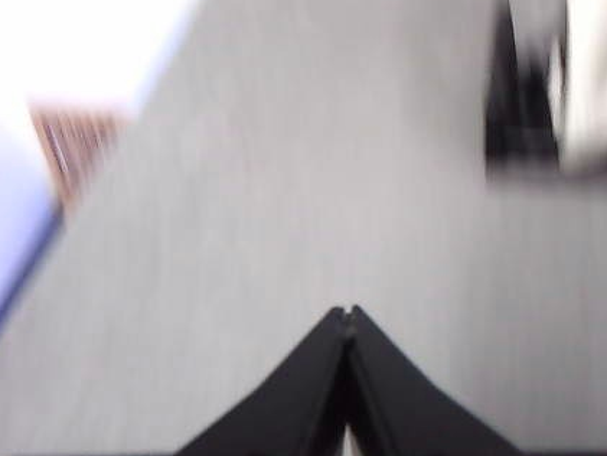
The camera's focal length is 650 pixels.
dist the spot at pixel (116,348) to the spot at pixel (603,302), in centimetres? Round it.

~34 centimetres.

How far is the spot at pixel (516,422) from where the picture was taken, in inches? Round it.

~15 inches.

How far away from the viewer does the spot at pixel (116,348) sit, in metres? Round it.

~0.49 metres.

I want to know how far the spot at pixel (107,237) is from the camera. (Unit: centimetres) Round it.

~55 centimetres.

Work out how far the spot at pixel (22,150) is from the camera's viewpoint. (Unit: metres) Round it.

~1.21 metres.

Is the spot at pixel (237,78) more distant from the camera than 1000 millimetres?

No.

